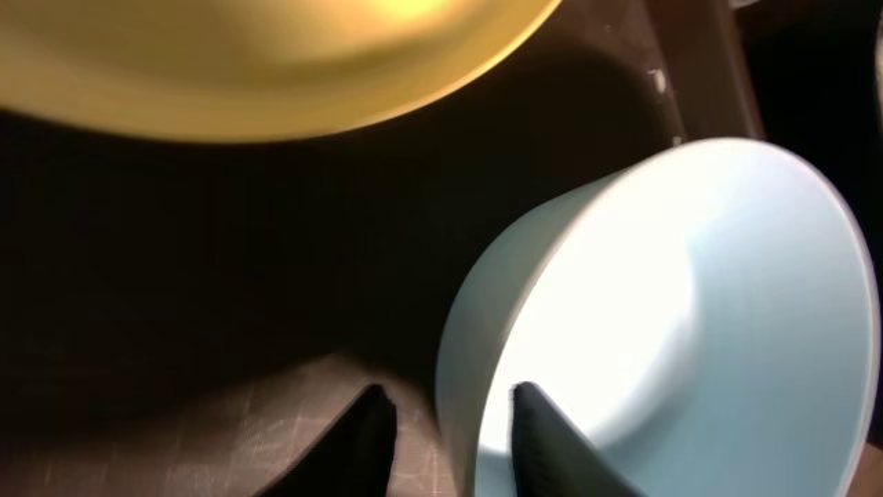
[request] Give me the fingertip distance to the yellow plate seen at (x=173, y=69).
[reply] roughly 89 mm
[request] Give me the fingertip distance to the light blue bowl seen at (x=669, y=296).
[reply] roughly 86 mm
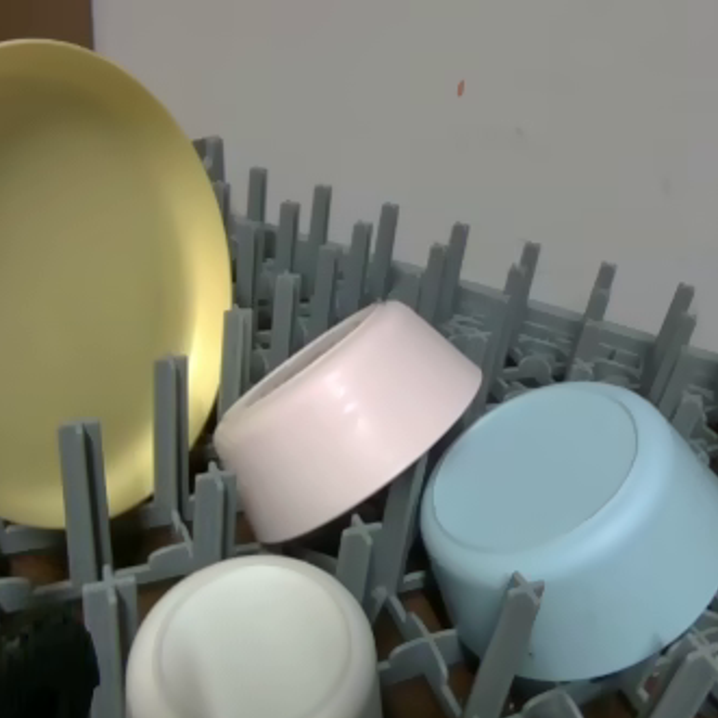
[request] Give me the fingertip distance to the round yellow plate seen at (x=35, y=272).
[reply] roughly 246 mm
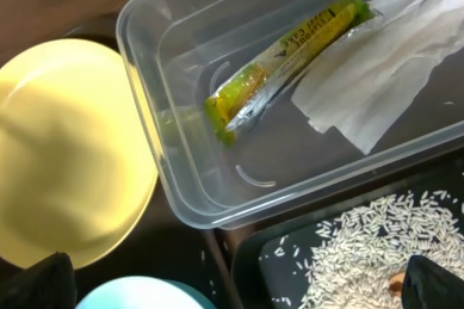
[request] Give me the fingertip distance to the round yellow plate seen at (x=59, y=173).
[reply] roughly 270 mm
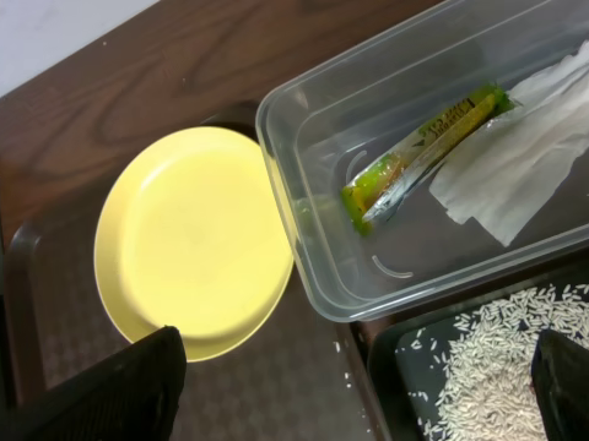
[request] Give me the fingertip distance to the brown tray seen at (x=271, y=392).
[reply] roughly 229 mm
